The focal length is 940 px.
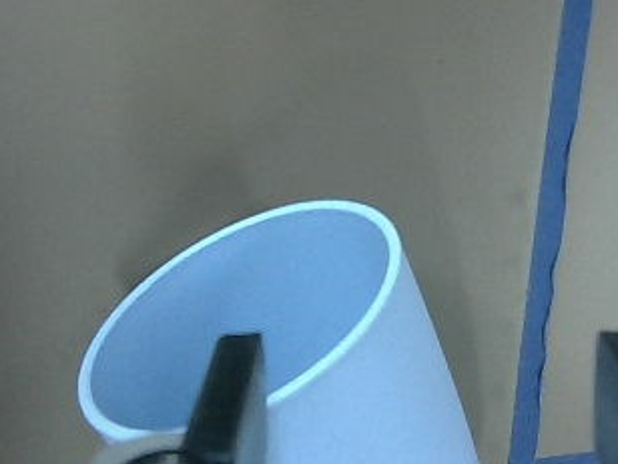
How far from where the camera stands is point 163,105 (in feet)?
0.779

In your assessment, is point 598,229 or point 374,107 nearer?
point 374,107

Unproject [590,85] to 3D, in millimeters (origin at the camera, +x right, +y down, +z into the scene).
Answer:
(83, -43, 270)

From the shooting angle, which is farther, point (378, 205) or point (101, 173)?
point (378, 205)

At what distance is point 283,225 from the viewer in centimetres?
23.9

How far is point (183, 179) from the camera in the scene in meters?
0.244

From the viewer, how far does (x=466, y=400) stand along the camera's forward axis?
0.944 ft

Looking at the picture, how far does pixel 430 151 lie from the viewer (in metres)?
0.262

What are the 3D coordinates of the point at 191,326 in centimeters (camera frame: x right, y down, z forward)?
(-2.9, 2.4, 24.2)

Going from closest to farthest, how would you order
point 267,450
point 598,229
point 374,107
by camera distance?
point 267,450
point 374,107
point 598,229

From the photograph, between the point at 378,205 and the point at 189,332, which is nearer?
the point at 189,332

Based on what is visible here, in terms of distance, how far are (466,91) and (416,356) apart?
10.0 cm

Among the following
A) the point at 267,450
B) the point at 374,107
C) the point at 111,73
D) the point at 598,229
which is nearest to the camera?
the point at 267,450

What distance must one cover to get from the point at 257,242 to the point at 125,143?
1.63 inches

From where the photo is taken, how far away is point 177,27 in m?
0.233

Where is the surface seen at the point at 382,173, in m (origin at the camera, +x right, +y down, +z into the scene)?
(0.020, -0.016, 0.259)

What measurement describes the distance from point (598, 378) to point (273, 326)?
11.5 cm

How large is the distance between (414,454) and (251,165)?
0.095 meters

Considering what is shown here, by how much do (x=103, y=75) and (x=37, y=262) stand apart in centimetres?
5.0

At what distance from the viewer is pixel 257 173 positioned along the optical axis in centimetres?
24.9

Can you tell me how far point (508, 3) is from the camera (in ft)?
0.839

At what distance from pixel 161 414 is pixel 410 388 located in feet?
0.229

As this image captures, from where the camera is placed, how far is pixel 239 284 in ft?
0.806
